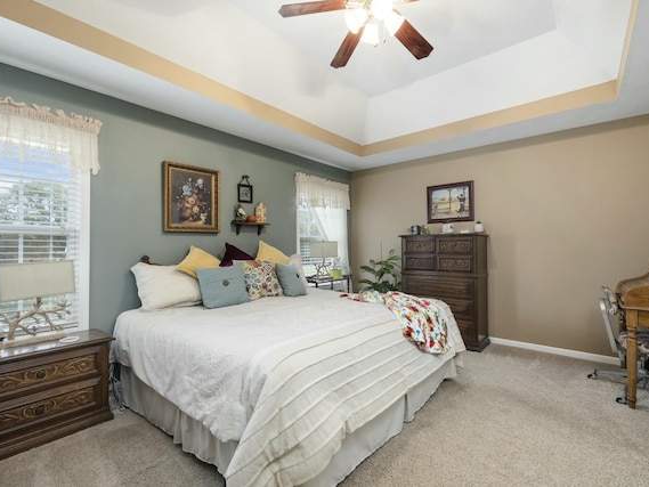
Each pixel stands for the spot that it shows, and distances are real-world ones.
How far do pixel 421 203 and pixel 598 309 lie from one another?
7.90 ft

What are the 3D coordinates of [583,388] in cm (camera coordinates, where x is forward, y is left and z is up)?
(268, -224, -125)

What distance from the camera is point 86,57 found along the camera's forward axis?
91.1 inches

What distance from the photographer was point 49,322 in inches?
89.0

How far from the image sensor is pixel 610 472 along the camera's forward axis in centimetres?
167

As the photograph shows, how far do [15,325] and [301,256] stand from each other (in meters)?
2.84

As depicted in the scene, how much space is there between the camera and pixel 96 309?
9.09ft

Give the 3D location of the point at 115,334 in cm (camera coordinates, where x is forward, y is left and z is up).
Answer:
(262, 165, -72)

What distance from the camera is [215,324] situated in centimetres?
211

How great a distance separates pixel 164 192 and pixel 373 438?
2.79 m

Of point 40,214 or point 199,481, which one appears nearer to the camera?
point 199,481

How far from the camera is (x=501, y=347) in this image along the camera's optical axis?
3.88 meters

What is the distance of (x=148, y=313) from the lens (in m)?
2.61

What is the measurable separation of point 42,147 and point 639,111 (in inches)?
208

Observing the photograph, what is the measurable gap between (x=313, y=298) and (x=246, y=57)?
2.29 m

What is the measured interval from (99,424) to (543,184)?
15.7ft

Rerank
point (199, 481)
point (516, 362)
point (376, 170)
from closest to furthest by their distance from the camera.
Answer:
point (199, 481), point (516, 362), point (376, 170)

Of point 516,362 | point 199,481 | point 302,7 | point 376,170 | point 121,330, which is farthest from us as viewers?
point 376,170

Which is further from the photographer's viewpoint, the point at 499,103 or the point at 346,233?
the point at 346,233

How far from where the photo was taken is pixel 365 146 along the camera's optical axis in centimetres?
462

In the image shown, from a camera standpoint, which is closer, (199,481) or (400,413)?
(199,481)

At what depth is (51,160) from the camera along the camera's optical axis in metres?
2.57

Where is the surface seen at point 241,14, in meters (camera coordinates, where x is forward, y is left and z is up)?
(2.67, 0.68, 1.88)
